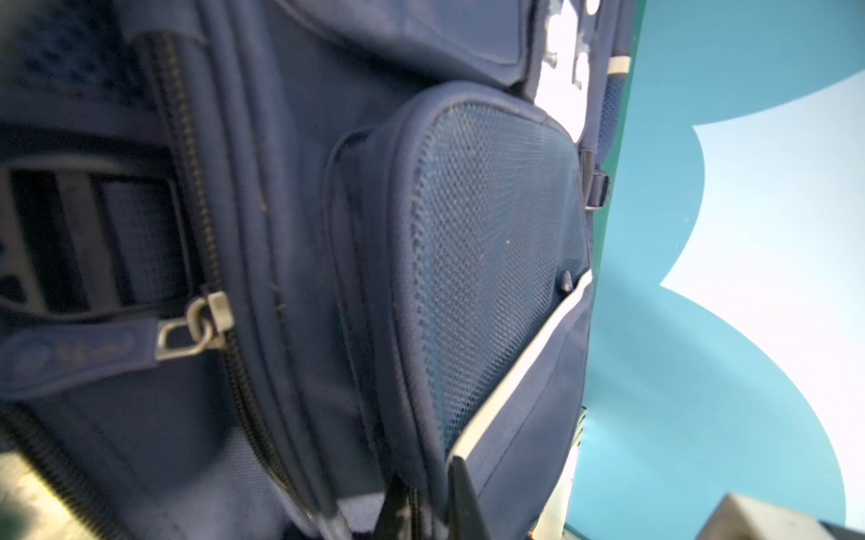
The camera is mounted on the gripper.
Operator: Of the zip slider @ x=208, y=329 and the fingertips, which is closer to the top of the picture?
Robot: The zip slider @ x=208, y=329 is closer to the top edge than the fingertips.
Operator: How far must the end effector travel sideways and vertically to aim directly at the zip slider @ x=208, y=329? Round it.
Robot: The move is 5 cm left and 5 cm up.
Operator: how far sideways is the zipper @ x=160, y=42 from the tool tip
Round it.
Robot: 5 cm left, more or less.
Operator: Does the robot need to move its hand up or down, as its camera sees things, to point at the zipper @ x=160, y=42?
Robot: In the picture, up.
